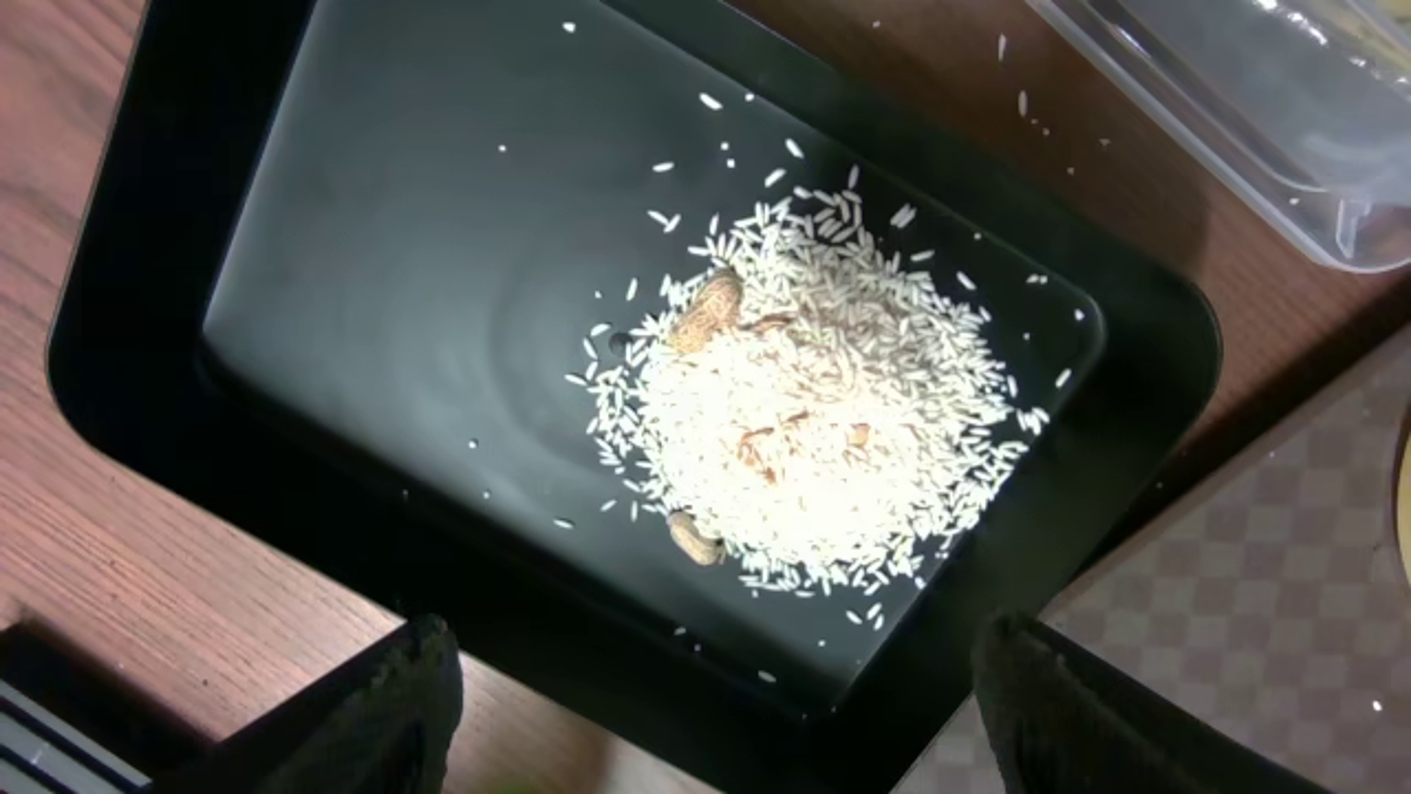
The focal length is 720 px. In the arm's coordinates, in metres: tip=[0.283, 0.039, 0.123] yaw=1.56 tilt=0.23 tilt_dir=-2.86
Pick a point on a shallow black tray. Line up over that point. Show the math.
Shallow black tray: pixel (364, 517)
Going straight down, the gripper lands at: (735, 415)
Offset right in the image ~ -0.119 m
Offset up in the image ~ -0.037 m
Image right, in the arm's axes = (cos(yaw), sin(yaw)) = (cos(1.56), sin(1.56)) = (0.011, 1.000)
Image up, in the arm's axes = (-sin(yaw), cos(yaw)) = (-1.000, 0.011)
Move = offset right * image right + offset up * image up = -0.119 * (0.011, 1.000) + (-0.037) * (-1.000, 0.011) = (0.036, -0.119) m
Target = tip + move = (0.283, 0.039) + (0.036, -0.119) = (0.319, -0.080) m
Distance to move = sqrt(0.036**2 + (-0.119)**2) = 0.124 m
Lined up already (within 0.02 m)? 0.124 >= 0.02, so no
